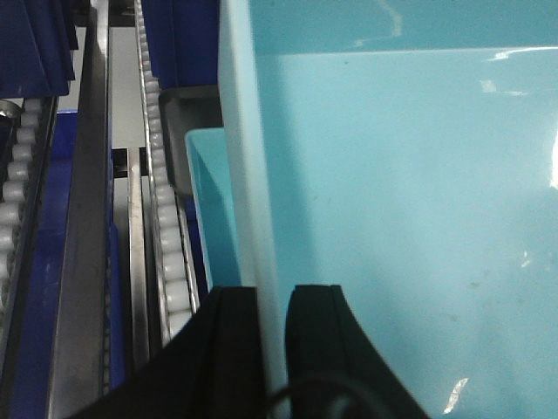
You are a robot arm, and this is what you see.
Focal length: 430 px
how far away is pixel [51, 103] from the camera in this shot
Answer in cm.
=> 62.5 centimeters.
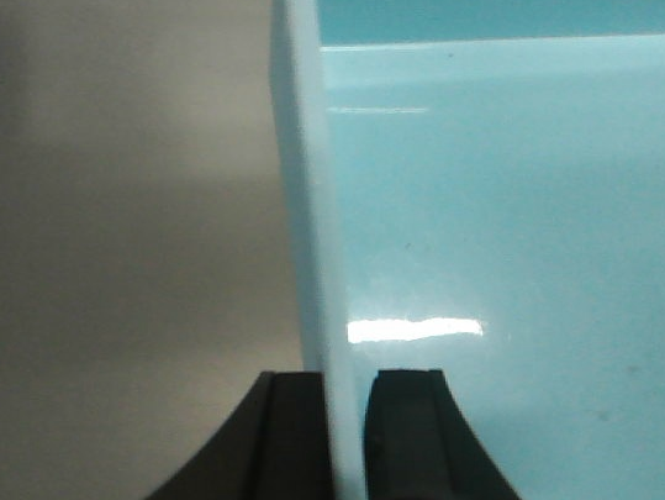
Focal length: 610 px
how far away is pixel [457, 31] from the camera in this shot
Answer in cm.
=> 19.2 centimeters.
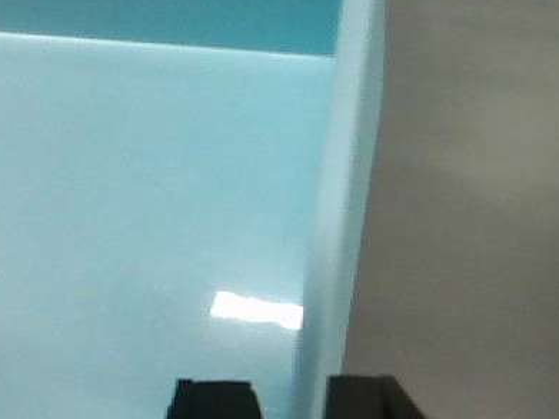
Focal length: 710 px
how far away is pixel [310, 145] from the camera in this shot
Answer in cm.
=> 21.0 centimeters.
